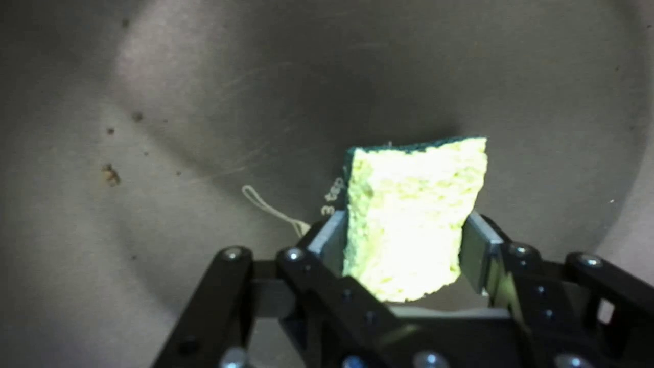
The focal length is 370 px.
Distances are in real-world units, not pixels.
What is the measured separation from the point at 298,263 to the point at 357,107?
62 millimetres

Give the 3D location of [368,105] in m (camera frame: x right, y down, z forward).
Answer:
(0.016, -0.030, 0.141)

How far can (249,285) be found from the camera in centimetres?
11.0

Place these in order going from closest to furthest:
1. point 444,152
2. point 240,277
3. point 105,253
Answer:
point 240,277
point 444,152
point 105,253

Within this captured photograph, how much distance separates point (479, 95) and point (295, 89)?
7.0cm

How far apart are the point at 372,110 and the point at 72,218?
0.125 meters

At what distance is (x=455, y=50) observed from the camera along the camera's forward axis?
0.443ft

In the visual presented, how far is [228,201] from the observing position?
6.06 inches

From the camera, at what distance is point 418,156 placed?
13.4 cm

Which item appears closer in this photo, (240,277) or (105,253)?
(240,277)

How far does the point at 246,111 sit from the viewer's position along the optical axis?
13.7cm

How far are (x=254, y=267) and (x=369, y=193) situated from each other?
48 millimetres

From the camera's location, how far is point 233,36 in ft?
0.409

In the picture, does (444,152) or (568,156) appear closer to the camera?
(444,152)

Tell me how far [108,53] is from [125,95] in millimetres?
14

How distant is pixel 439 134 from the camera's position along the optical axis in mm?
150

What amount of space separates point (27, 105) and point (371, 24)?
0.119m

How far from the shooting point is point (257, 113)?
0.453 feet

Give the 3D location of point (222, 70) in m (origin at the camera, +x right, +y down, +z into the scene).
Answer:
(-0.036, -0.039, 0.129)

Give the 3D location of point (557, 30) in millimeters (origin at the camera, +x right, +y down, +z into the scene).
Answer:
(84, -56, 136)

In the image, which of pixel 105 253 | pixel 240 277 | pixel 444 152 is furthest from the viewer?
pixel 105 253

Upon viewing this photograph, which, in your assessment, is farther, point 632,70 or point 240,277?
point 632,70

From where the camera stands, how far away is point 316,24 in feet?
0.413
